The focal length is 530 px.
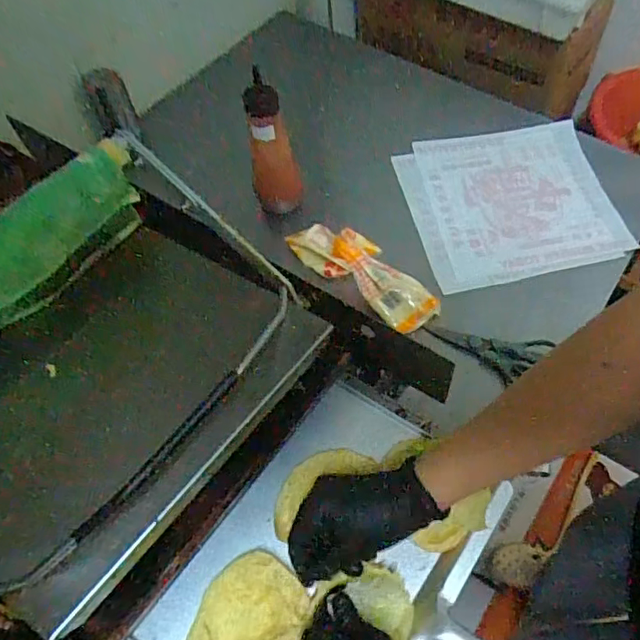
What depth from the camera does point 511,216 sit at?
79.3 centimetres

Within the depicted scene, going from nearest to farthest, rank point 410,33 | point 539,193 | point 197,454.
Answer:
1. point 197,454
2. point 539,193
3. point 410,33

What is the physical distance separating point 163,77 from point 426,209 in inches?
17.44

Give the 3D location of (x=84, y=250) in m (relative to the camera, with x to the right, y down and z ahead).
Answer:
(-0.218, -0.061, 0.561)

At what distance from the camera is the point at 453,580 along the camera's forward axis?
1.417 ft

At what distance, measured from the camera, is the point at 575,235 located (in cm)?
75.3

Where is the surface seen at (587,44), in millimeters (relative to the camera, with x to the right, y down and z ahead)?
(493, -502, 983)

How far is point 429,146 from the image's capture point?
89.4cm

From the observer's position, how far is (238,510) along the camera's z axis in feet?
1.653

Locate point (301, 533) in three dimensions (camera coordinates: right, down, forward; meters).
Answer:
(-0.014, 0.165, 0.400)

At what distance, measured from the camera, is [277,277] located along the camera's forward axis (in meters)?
0.557

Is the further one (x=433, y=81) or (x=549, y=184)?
(x=433, y=81)

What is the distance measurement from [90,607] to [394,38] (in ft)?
3.610

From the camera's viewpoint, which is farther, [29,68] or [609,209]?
[29,68]

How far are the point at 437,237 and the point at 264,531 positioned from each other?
0.483 m

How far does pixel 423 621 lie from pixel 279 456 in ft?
0.675

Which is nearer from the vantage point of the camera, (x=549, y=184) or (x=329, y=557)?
(x=329, y=557)

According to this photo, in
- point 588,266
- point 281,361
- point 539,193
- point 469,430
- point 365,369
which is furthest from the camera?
point 539,193

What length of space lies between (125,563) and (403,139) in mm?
890

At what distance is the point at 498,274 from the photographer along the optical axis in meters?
0.731

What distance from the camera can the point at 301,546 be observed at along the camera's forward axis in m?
0.400

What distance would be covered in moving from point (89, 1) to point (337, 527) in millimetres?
759

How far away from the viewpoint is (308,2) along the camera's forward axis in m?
1.131
